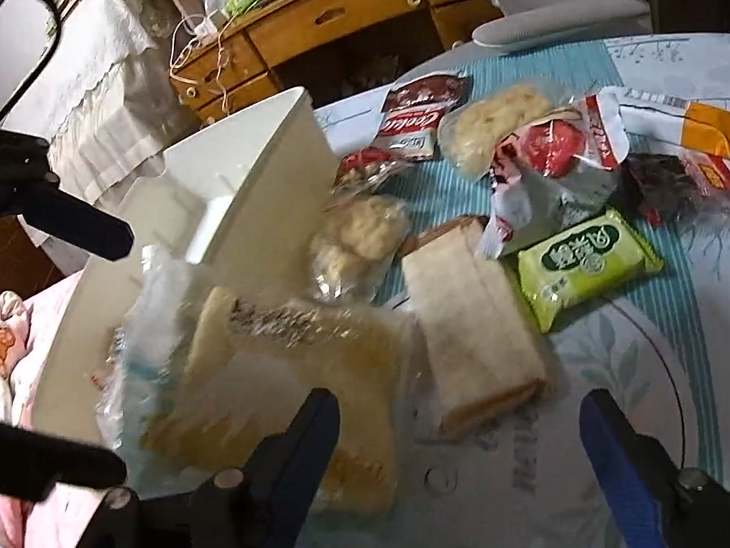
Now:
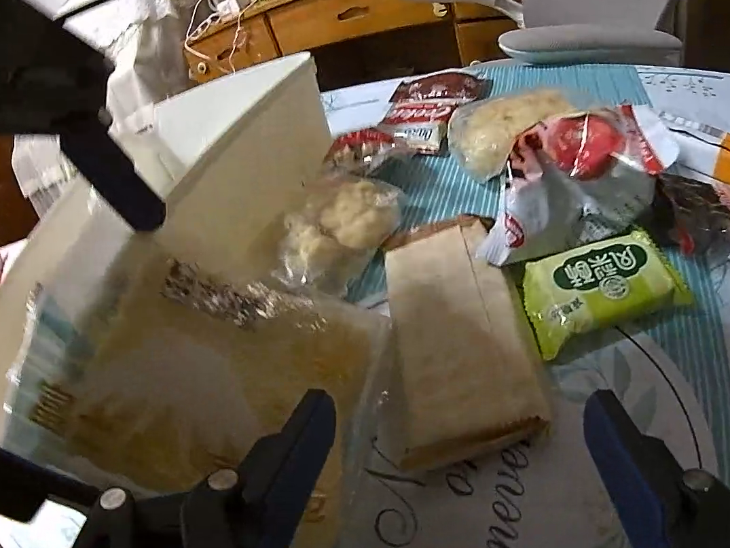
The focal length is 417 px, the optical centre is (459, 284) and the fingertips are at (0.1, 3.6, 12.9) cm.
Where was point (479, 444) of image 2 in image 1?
[497, 406]
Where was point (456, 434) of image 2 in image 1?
[478, 401]
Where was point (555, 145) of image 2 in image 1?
[527, 152]
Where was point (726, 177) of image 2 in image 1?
[693, 144]
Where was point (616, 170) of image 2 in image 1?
[580, 168]
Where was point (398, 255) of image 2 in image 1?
[412, 258]
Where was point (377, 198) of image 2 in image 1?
[386, 211]
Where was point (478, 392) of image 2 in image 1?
[490, 365]
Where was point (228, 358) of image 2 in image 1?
[292, 369]
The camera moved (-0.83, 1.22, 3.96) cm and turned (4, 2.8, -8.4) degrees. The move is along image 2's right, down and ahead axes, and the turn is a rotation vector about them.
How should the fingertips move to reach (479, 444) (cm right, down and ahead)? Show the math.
Same point in image 1: (497, 406)
Lens distortion: small
Corrected for the turn = (497, 406) rotated by (-4, -2.8, 8.4) degrees = (456, 441)
Shift in x = 456 − 479 = -23 px
Pixels from centre = 456 − 459 = -3 px
Depth = (focal length × move right − pixels from centre × move ahead) ÷ shift = (417 × (-0.83) − (-3) × 3.96) ÷ (-23) = (-346.11 − (-11.88)) ÷ (-23) = -334.23 ÷ (-23) = 14.5 cm
Right of the camera ≈ 0.7 cm
Down from the camera ≈ 5.9 cm
Offset = (right, down, depth) − fingertips = (0.7, 5.9, 14.5) − (0.1, 3.6, 12.9) = (0.6, 2.3, 1.6) cm
Would closing now pinch that exact spot? no
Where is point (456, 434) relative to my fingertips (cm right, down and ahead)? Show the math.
Same point in image 1: (478, 401)
Lens distortion: small
Corrected for the turn = (478, 401) rotated by (-4, -2.8, 8.4) degrees = (438, 433)
Shift in x = 438 − 456 = -18 px
Pixels from centre = 438 − 459 = -21 px
Depth = (focal length × move right − pixels from centre × move ahead) ÷ shift = (417 × (-0.83) − (-21) × 3.96) ÷ (-18) = (-346.11 − (-83.16)) ÷ (-18) = -262.95 ÷ (-18) = 14.6 cm
Right of the camera ≈ -0.1 cm
Down from the camera ≈ 5.5 cm
Offset = (right, down, depth) − fingertips = (-0.1, 5.5, 14.6) − (0.1, 3.6, 12.9) = (-0.2, 1.9, 1.7) cm
Would closing now pinch that exact spot? no
